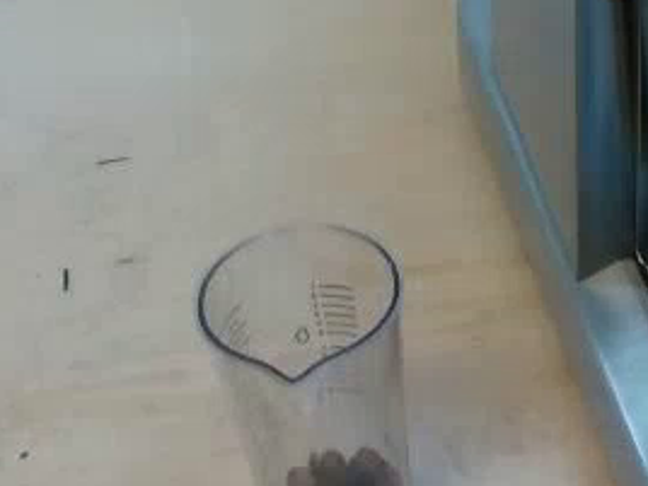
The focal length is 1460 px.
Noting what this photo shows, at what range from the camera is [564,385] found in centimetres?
48.8

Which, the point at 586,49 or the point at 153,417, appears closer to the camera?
the point at 586,49

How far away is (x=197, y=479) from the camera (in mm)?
478

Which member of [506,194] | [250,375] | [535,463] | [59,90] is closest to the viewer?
[250,375]

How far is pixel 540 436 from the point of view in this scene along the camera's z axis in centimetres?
47.3

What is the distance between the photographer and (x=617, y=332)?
0.431m

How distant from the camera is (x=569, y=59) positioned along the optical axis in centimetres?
41.4

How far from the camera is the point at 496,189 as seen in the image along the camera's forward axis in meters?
0.565

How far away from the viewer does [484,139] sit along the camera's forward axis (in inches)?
22.26

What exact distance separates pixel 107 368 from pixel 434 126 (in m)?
0.169

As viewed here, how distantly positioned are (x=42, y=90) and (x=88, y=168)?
0.059 meters

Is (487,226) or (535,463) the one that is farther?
(487,226)

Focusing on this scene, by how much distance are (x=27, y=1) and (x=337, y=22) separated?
5.71 inches

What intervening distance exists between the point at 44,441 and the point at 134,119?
0.171m

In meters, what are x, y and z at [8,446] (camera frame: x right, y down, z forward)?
(-0.103, 0.067, 0.499)

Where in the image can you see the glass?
[305, 412]

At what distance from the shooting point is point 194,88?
634 millimetres

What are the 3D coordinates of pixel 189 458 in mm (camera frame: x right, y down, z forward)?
(-43, 70, 485)
